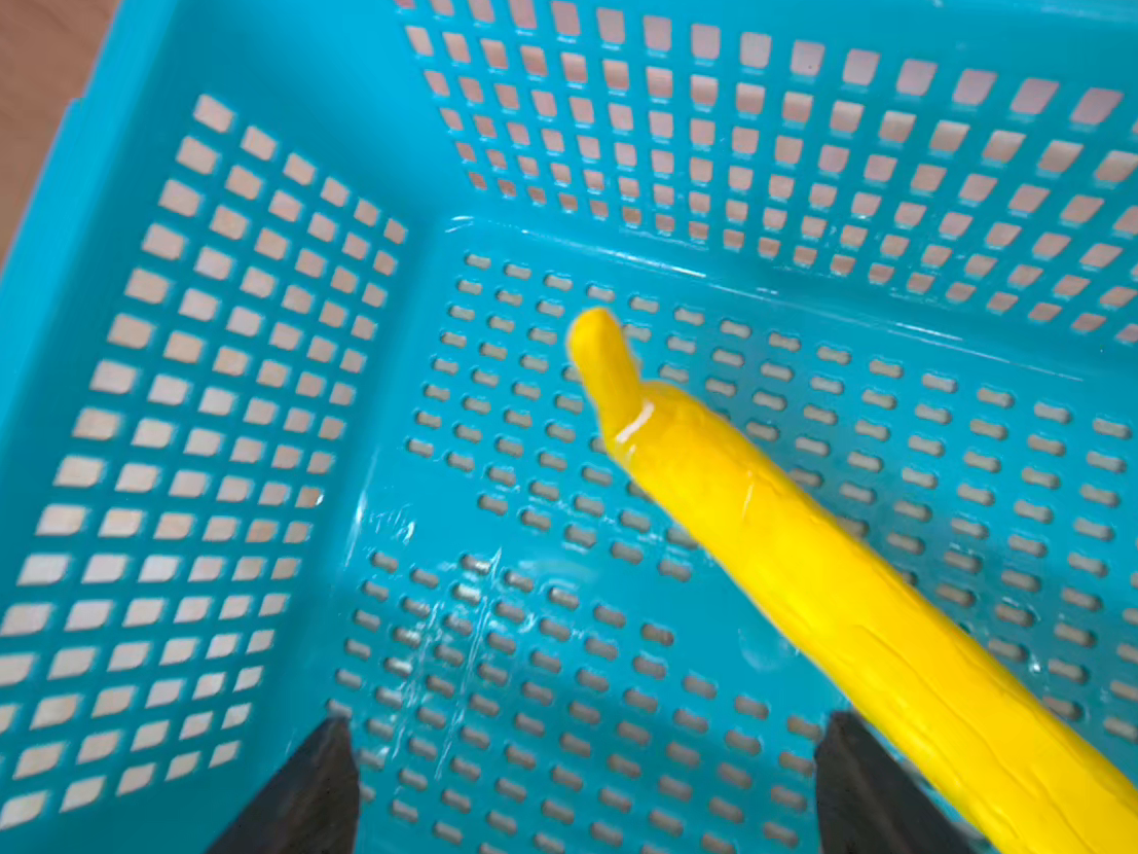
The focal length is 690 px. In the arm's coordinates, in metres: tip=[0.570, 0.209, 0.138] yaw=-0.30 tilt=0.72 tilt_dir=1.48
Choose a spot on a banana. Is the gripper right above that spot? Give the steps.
Banana: pixel (870, 612)
Where the gripper would land: (649, 646)
Gap right in the picture ≈ 0.054 m
Gap up in the picture ≈ 0.014 m
Picture right, in the arm's axes = (cos(yaw), sin(yaw)) = (cos(-0.30), sin(-0.30)) = (0.955, -0.296)
Picture up, in the arm's axes = (-sin(yaw), cos(yaw)) = (0.296, 0.955)
Move = gap right × picture right + gap up × picture up = 0.054 × (0.955, -0.296) + 0.014 × (0.296, 0.955) = (0.056, -0.003) m
Target = tip + move = (0.570, 0.209) + (0.056, -0.003) = (0.626, 0.206) m
Length of the move = √(0.056² + (-0.003)²) = 0.056 m
Lined up (within 0.02 m)? 0.056 ≥ 0.02, so no
